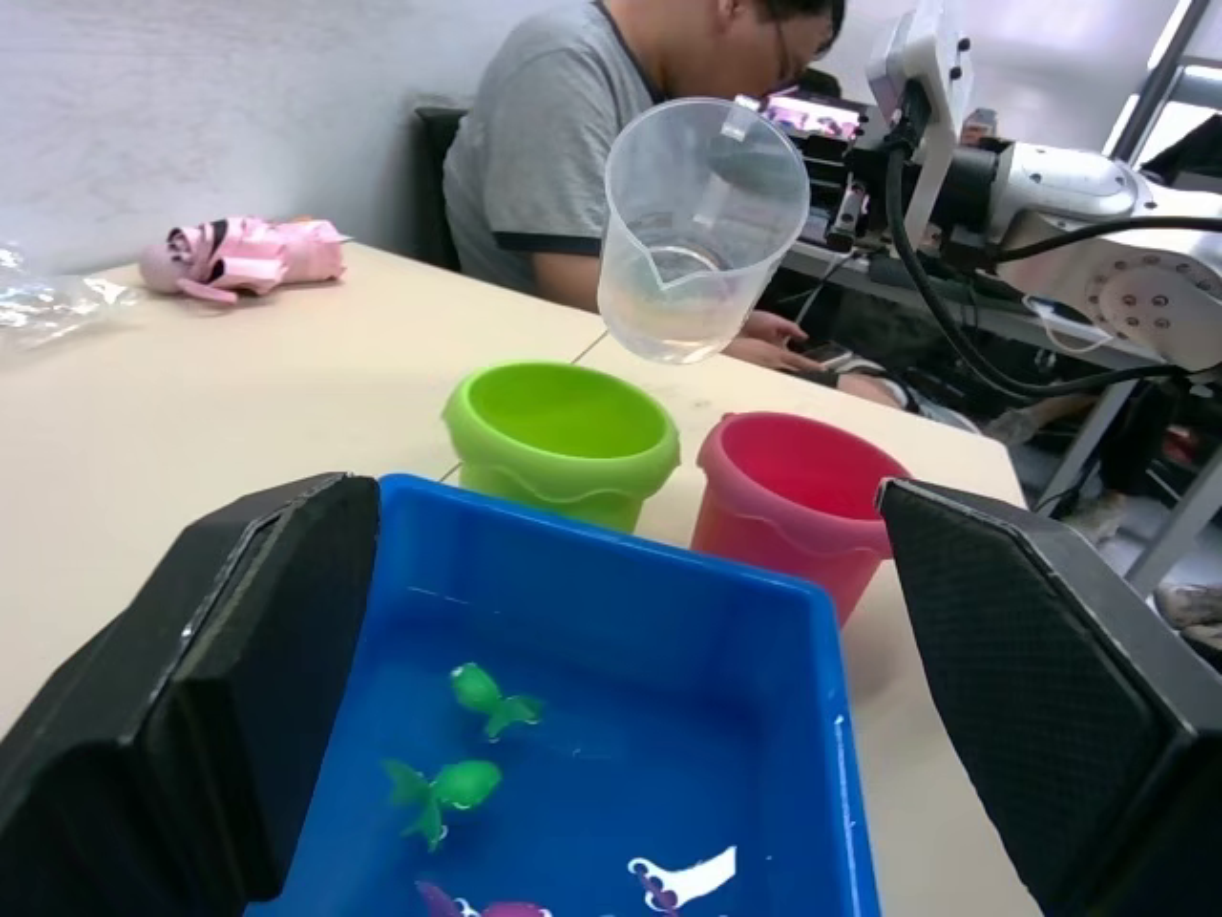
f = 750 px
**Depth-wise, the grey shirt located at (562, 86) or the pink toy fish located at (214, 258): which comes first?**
pink toy fish

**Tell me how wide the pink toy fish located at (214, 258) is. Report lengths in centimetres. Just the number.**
6.1

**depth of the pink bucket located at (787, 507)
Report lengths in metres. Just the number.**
0.333

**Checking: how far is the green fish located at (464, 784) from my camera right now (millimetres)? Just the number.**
246

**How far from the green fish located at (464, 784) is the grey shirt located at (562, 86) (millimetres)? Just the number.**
783

